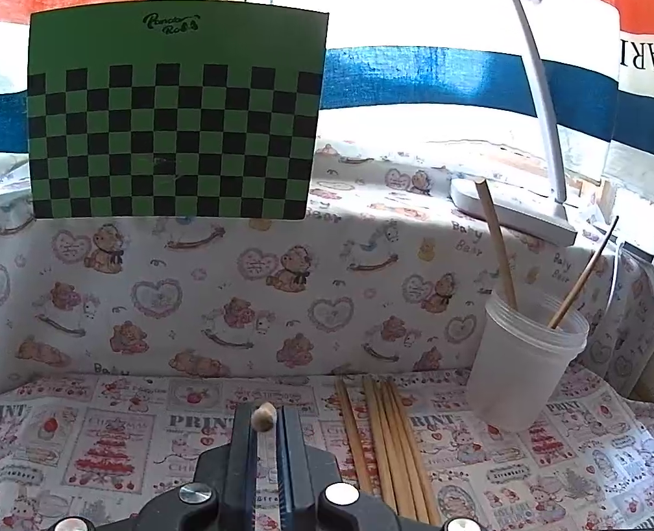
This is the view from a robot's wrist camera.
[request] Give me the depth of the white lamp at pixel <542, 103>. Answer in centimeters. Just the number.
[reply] 32.1
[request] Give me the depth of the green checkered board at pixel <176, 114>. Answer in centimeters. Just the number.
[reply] 20.1
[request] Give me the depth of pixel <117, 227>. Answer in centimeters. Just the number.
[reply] 23.8
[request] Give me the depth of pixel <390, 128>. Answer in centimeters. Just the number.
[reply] 38.5
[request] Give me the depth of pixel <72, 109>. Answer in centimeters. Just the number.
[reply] 18.0
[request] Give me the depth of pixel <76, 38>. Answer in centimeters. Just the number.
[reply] 16.3
